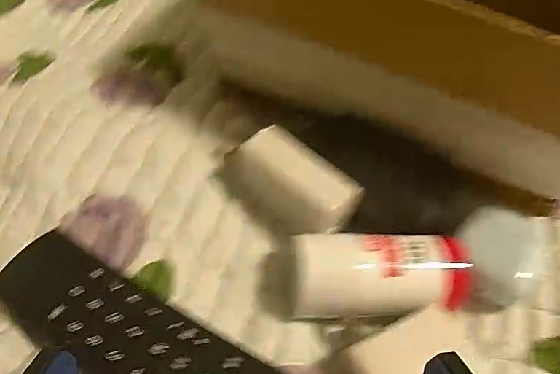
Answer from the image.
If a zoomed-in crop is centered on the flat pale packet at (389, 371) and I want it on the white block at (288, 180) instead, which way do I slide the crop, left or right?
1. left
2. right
1

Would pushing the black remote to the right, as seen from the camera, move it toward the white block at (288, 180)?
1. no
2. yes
2

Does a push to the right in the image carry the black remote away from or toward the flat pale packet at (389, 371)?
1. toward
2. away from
1

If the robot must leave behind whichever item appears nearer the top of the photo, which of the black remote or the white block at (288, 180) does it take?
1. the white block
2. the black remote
2

